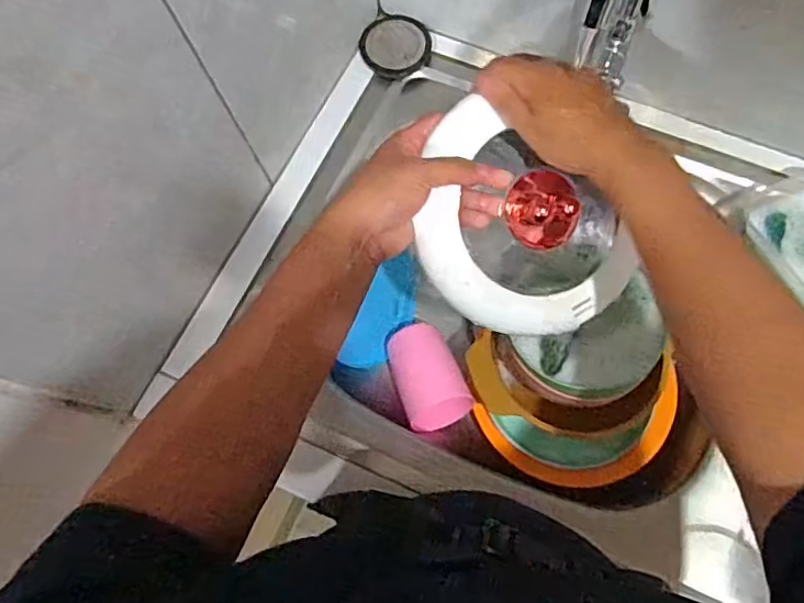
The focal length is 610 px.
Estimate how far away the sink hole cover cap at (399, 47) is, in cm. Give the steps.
Opposite edges: (357, 46), (432, 46)
Physical size ≈ 8.4 cm
Size in pixels = 432 − 357 = 75 px
Depth = focal length × physical size / size in pixels = 610 × 8.4 / 75 = 68.3 cm
